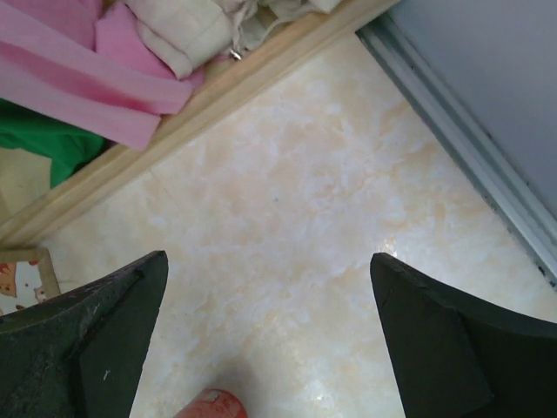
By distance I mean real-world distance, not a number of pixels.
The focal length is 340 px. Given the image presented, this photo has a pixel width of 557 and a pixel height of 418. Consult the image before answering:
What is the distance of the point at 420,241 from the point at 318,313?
12.0 cm

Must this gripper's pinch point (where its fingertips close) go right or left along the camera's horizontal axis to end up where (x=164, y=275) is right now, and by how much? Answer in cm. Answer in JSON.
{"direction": "left", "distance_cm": 4.5}

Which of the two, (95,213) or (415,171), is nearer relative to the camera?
(415,171)

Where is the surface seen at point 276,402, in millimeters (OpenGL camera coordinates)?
(-2, -185, -328)

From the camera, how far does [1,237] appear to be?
35.0 cm

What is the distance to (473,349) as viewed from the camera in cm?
7.2

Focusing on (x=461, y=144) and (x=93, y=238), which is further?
(x=93, y=238)

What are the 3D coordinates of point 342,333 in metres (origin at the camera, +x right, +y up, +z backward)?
(0.062, -0.117, -0.327)

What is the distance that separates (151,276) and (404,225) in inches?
10.40

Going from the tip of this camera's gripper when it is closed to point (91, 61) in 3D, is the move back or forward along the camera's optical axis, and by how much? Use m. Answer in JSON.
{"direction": "forward", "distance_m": 0.053}

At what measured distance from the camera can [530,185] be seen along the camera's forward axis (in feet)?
1.105

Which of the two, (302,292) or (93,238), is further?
(93,238)

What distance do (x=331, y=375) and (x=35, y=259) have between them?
0.345 m

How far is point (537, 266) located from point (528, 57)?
18.1 cm

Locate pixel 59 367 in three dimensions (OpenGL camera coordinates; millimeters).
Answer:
(-49, -35, -75)

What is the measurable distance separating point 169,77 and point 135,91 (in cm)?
9.0

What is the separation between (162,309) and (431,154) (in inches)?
12.58

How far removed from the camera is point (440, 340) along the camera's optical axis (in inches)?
3.42

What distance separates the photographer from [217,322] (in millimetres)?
350

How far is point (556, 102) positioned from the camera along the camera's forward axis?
26.5 cm

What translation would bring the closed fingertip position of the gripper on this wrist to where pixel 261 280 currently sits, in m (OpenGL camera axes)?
(-0.013, -0.050, -0.199)

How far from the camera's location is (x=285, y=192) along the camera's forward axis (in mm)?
356

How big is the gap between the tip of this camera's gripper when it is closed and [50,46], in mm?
156

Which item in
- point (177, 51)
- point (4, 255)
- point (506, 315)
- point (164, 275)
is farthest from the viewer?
point (4, 255)

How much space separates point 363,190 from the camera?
34.3 cm

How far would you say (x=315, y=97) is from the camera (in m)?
0.366

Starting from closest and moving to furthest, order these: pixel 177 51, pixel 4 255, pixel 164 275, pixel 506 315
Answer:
pixel 506 315, pixel 164 275, pixel 177 51, pixel 4 255
